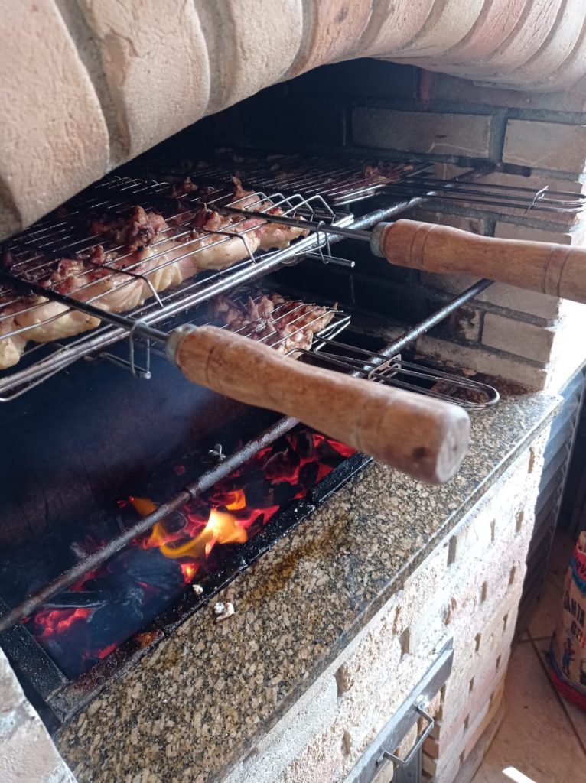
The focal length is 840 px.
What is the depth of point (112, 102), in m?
0.66
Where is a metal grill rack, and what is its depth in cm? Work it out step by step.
Location: (297, 173)
Endpoints: (130, 166), (428, 170)
Apparent size = √((428 − 130)² + (170 − 166)²) = 298 px
True size ≈ 40.8 cm
Distance from the camera = focal length × true size / apparent size = 840 × 40.8 / 298 = 115.0 cm
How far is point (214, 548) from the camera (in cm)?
100.6
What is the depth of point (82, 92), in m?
0.64
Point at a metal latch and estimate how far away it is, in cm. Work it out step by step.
Location: (417, 742)
Endpoints: (394, 763), (428, 714)
Apparent size = √((428 − 394)² + (763 − 714)²) = 60 px
True size ≈ 8.1 cm
Distance from the camera = focal length × true size / apparent size = 840 × 8.1 / 60 = 113.4 cm
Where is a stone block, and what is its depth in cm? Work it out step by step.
Location: (422, 132)
Endpoints: (352, 126), (489, 137)
Apparent size = √((489 − 352)² + (137 − 126)²) = 137 px
True size ≈ 18.6 cm
Distance from the camera = focal length × true size / apparent size = 840 × 18.6 / 137 = 114.0 cm
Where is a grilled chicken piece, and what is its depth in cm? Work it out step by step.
Location: (272, 320)
Endpoints: (212, 309), (323, 328)
Apparent size = √((323 − 212)² + (328 − 309)²) = 113 px
True size ≈ 13.9 cm
Distance from the camera = focal length × true size / apparent size = 840 × 13.9 / 113 = 103.3 cm
